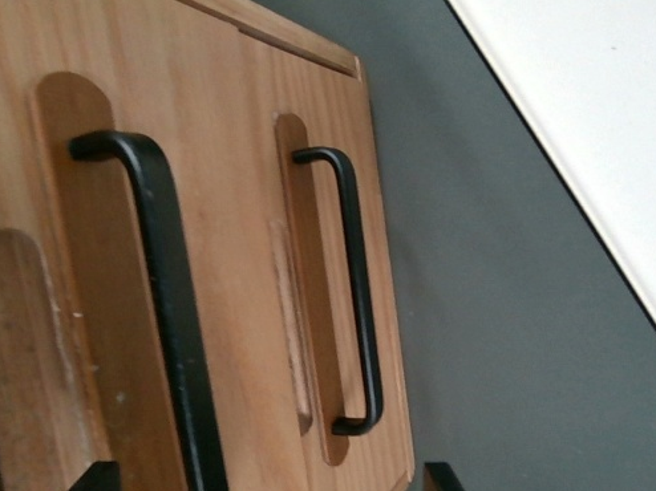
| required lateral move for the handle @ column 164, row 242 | left |
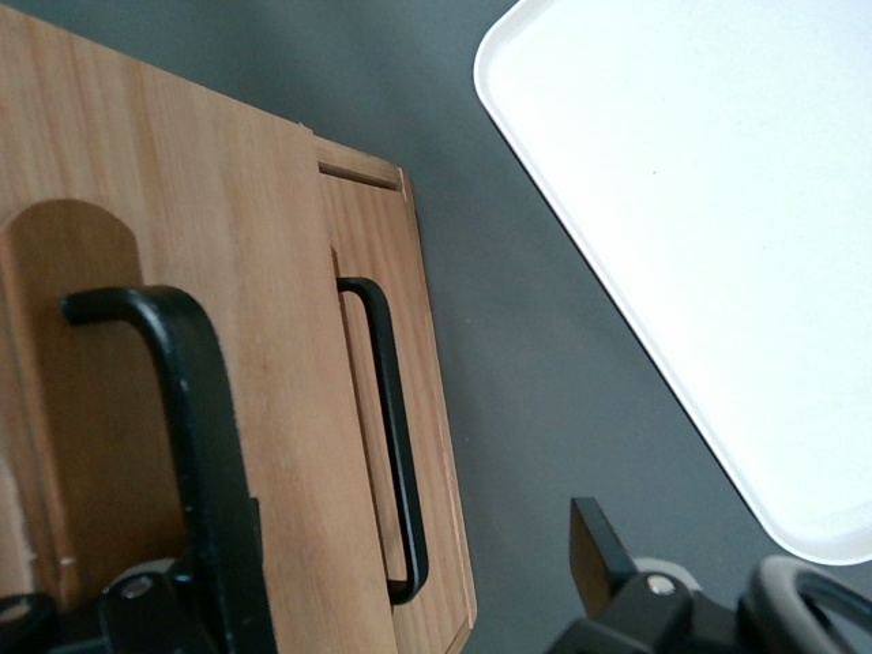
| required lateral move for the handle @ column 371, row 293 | left |
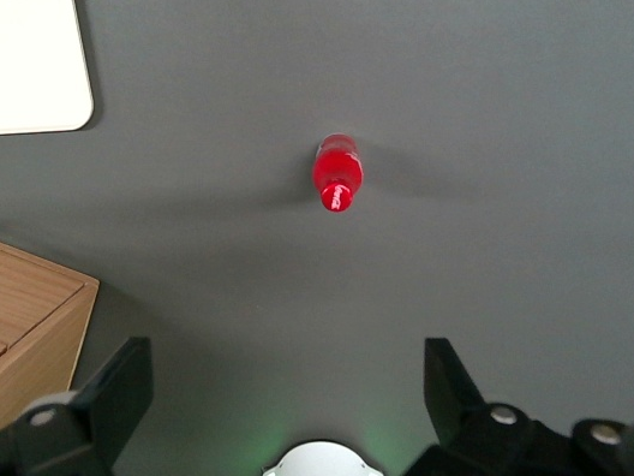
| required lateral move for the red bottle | right |
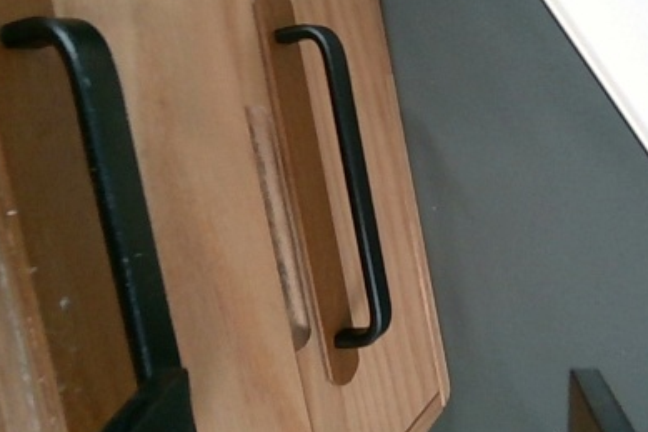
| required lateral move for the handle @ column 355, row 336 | left |
